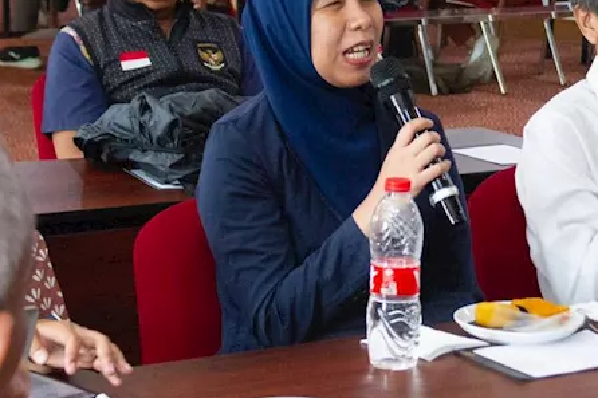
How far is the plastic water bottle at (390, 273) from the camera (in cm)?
261.5
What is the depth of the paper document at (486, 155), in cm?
418.0
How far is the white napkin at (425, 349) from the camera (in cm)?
258.2
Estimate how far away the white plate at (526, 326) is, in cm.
261.5
